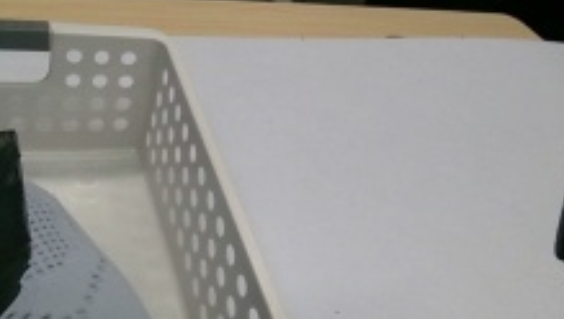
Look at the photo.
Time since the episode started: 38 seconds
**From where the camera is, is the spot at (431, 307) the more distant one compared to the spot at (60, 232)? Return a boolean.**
True

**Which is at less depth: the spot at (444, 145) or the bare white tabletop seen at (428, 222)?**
The bare white tabletop seen at (428, 222).

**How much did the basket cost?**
Can't tell from the photo

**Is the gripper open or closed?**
Open

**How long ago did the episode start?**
38 seconds

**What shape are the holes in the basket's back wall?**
Round or oval

